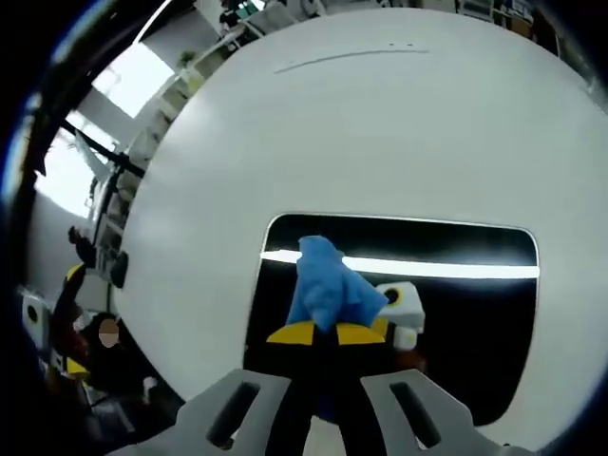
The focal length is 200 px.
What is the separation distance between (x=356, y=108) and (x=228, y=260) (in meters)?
0.214

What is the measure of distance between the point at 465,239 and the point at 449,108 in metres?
0.149

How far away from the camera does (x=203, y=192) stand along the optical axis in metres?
0.243

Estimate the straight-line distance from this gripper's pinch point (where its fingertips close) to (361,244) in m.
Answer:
0.053

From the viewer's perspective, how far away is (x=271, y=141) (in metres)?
0.221

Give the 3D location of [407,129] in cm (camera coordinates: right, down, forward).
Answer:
(8.8, -9.8, 16.0)

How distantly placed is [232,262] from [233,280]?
18 millimetres

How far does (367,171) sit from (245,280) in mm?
145

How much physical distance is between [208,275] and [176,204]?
0.166 metres

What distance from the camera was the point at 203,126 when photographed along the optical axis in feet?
1.106

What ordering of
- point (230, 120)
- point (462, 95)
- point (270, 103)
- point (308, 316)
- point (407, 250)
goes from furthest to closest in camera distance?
point (230, 120)
point (270, 103)
point (462, 95)
point (407, 250)
point (308, 316)

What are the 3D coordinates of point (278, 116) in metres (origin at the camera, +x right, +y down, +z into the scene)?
(-0.050, -0.157, 0.237)

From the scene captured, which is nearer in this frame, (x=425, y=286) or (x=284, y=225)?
(x=425, y=286)

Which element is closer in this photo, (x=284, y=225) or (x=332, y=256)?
(x=332, y=256)

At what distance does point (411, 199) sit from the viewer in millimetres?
140

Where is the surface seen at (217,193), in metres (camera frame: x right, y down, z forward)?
(-0.124, -0.049, 0.228)

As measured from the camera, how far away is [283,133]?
218mm

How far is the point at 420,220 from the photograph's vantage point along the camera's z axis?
129mm

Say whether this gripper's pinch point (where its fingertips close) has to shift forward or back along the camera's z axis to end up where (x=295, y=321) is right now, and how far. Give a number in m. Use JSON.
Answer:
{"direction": "back", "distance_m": 0.022}

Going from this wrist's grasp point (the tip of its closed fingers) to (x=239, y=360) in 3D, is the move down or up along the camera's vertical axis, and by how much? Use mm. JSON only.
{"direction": "down", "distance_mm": 63}

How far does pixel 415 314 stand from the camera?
10.9 cm

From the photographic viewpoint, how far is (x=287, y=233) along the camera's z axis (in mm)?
166

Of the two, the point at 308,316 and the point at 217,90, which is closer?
the point at 308,316

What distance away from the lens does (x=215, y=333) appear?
166mm

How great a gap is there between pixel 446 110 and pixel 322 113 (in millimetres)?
143

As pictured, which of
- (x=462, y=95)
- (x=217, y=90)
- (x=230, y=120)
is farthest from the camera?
(x=217, y=90)

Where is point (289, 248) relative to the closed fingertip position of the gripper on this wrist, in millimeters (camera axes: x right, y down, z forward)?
(-32, -42, 33)
